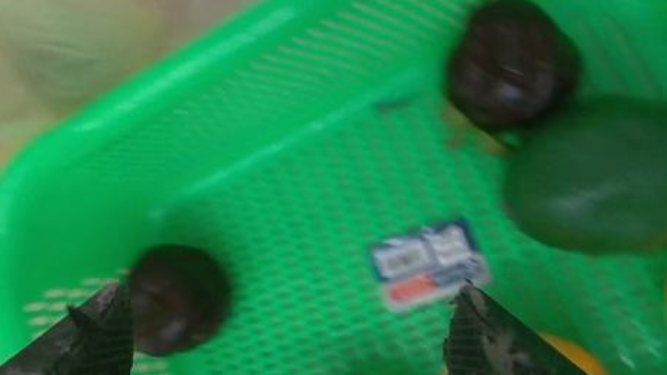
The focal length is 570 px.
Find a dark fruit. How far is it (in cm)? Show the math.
Pixel: (178, 296)
Endpoints: (174, 245), (187, 351)
Size in the image = √((187 - 174)² + (351 - 245)²) = 107 px
Real size ≈ 5.4 cm
Distance from the camera = focal length · real size / size in the image = 570 · 5.4 / 107 = 28.8 cm
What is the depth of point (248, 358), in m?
0.325
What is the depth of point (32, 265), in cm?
28.6
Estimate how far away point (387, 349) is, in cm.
29.8
